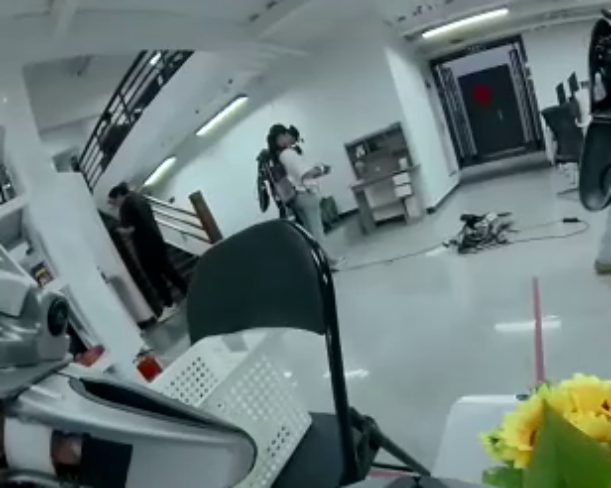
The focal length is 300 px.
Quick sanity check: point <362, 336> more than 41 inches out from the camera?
yes
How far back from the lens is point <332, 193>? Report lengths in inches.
Around 189 inches.
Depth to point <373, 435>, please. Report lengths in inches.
It's about 17 inches away.
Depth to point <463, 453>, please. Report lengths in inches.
That's 11 inches.
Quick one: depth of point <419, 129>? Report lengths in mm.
About 4181 millimeters.
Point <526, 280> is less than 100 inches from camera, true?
yes
